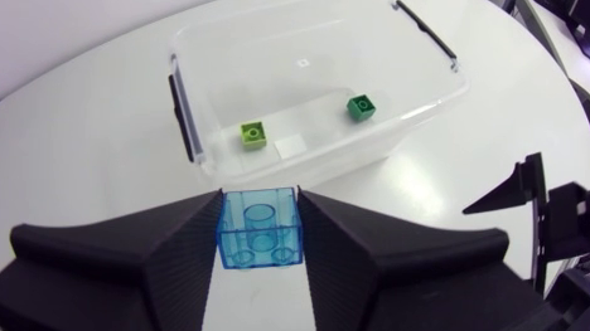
Tell me if point (238, 68) is nearer to the camera than 44 centimeters.
[A] Yes
[B] No
[A] Yes
I want to know how far the blue brick at (261, 230) is from the green brick at (255, 134).
[A] 30 centimeters
[B] 14 centimeters
[A] 30 centimeters
Where along the depth axis is the teal brick at (361, 107), counting from the camera?
[A] 42 centimeters
[B] 84 centimeters
[C] 21 centimeters
[A] 42 centimeters
Can you tell me which is farther away, point (422, 33) or the blue brick at (261, 230)?
[A] the blue brick at (261, 230)
[B] point (422, 33)
[B] point (422, 33)
What's the depth of point (204, 8) in this frame?
[A] 91 centimeters
[B] 31 centimeters
[C] 53 centimeters
[C] 53 centimeters
If I'm looking through this camera, how far away is point (443, 264)?
[A] 8 centimeters
[B] 16 centimeters
[C] 2 centimeters
[D] 4 centimeters
[D] 4 centimeters
Which is the far one, point (262, 278) or the green brick at (255, 134)?
[A] point (262, 278)
[B] the green brick at (255, 134)
[B] the green brick at (255, 134)
Taking 20 centimeters as the threshold, is point (370, 181) beyond it from the camera?
[A] Yes
[B] No
[A] Yes
